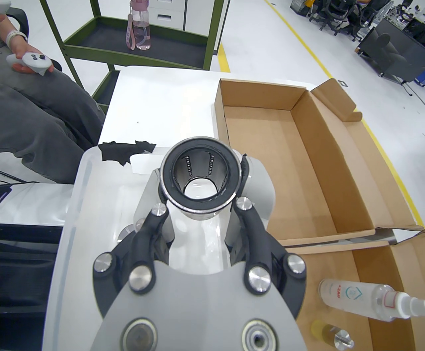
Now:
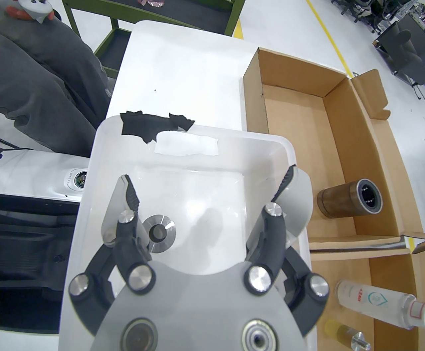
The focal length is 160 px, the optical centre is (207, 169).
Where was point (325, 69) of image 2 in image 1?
[284, 86]
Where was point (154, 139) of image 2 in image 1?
[128, 162]
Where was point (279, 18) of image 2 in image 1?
[260, 43]
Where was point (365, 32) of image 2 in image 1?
[346, 42]
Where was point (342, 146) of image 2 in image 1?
[311, 150]
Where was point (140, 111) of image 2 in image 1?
[113, 141]
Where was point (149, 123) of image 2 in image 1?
[121, 150]
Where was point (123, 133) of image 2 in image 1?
[103, 159]
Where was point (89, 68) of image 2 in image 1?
[87, 108]
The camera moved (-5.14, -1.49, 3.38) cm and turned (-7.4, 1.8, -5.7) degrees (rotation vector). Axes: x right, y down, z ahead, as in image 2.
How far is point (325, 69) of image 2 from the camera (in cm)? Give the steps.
In image 1: (284, 86)
Lens distortion: too large to triangulate
Depth by eye: about 29.8 cm
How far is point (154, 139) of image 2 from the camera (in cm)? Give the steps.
In image 1: (128, 162)
Lens distortion: small
Without the rotation = (128, 162) rotated by (7.4, -1.8, 5.7) degrees = (122, 132)
Shift in x = 122 - 154 = -32 px
Pixels from centre = 122 - 207 = -85 px
Depth = (focal length * move right - pixels from centre * move ahead) / shift = (160 * (-5.14) - (-85) * 3.38) / (-32) = (-822.4 - (-287.3)) / (-32) = -535.1 / (-32) = 16.7 cm
